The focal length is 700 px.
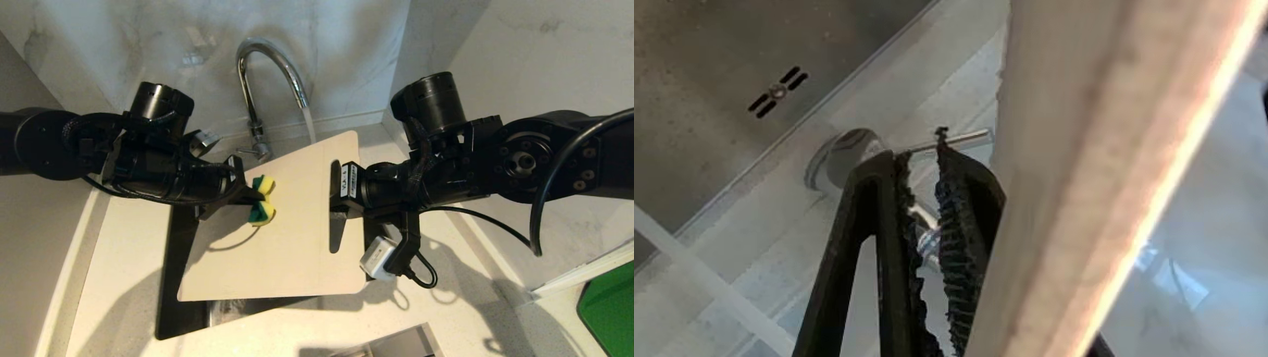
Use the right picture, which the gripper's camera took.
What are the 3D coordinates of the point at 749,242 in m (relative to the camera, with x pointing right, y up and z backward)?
(-0.154, -0.048, -0.514)

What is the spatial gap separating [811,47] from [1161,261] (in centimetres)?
32.3

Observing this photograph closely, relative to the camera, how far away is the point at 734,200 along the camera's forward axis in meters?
0.479

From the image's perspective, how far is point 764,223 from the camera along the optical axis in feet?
1.695

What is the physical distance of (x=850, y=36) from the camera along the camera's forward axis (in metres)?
0.538

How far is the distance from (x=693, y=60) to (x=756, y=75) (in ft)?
0.171

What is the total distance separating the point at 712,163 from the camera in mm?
490

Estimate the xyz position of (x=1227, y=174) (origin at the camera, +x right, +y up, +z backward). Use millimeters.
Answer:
(225, 2, -613)

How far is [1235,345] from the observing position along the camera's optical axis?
551 mm

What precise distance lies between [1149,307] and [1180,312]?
0.077 ft

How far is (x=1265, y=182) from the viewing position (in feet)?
2.006

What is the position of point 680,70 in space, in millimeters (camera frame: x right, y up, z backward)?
(-209, 83, -516)

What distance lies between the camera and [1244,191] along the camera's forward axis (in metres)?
0.607

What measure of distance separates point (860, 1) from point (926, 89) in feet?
0.305

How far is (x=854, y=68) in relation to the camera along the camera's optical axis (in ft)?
1.728

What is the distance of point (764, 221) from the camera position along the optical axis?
51.5cm

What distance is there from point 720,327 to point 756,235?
0.081 meters
